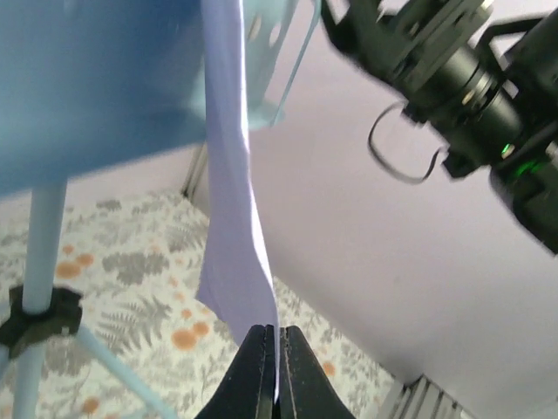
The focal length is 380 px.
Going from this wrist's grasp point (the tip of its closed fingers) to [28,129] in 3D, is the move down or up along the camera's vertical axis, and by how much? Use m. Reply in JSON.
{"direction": "up", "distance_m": 0.064}

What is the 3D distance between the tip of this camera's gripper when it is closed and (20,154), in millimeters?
112

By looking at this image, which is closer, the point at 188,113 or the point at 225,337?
the point at 188,113

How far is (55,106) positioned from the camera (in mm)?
144

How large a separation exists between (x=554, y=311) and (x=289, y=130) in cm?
60.3

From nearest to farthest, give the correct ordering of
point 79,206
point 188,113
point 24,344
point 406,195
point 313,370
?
point 313,370 < point 188,113 < point 24,344 < point 406,195 < point 79,206

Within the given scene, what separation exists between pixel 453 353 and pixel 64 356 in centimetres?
69.5

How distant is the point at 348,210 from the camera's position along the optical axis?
32.04 inches

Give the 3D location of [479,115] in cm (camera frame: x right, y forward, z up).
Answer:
(14.1, 26.7, 6.6)

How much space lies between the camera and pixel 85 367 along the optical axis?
1.731ft

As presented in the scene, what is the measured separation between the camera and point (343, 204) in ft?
2.68

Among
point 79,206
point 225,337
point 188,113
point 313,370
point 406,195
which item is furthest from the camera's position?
point 79,206

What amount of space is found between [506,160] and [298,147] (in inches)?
23.15

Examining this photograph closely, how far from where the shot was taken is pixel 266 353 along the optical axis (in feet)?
0.26

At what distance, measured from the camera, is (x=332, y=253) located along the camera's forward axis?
0.85 meters

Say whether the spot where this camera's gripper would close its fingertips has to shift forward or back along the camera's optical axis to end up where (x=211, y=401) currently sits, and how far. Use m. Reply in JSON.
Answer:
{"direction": "back", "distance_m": 0.037}

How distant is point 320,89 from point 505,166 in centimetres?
56.0

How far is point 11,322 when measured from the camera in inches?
10.75

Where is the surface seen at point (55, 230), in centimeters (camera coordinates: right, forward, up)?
(-15.1, 24.9, -1.4)

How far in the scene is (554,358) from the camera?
0.66m

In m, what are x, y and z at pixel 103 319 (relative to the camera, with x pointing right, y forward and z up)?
(-0.285, 0.601, -0.179)

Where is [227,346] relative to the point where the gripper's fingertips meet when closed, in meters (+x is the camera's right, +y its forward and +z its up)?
(-0.091, 0.566, -0.206)

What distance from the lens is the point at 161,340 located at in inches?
24.25

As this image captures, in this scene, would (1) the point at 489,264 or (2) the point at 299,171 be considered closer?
(1) the point at 489,264

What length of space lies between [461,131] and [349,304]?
25.33 inches

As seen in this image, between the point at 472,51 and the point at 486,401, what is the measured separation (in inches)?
29.11

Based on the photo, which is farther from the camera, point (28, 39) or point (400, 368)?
point (400, 368)
